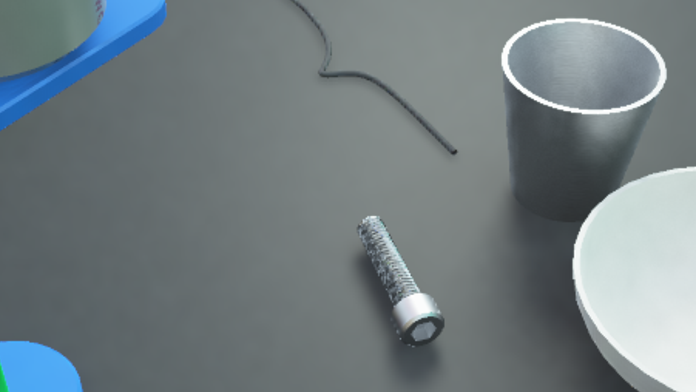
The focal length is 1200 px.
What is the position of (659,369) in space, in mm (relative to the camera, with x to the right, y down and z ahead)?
(160, 89, 610)

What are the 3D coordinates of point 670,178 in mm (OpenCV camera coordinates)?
(175, -10, 652)

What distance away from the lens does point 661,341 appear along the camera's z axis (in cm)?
62.6

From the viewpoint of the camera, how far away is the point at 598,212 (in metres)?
0.627

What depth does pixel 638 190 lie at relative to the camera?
646mm

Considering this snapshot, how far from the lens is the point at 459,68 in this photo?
0.816 m

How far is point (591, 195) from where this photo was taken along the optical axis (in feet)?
2.247

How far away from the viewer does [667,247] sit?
66.0 centimetres

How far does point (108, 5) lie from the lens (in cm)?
41.6

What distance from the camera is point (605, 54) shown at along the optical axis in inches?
27.66

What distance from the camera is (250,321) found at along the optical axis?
0.641 m
